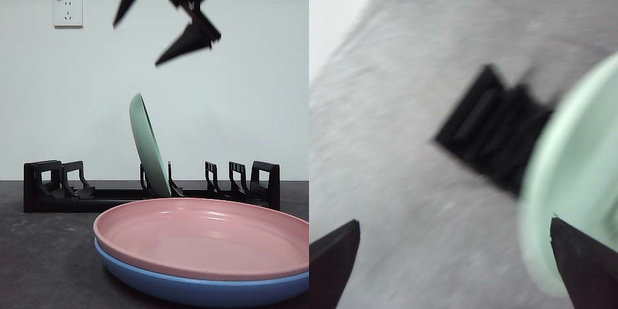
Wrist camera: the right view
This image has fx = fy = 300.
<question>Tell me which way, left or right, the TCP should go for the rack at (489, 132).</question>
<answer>Right</answer>
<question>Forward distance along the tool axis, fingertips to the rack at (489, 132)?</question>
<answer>0.245 m</answer>
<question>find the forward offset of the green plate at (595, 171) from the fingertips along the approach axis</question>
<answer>0.106 m</answer>
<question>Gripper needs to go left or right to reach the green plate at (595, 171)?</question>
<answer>Right</answer>
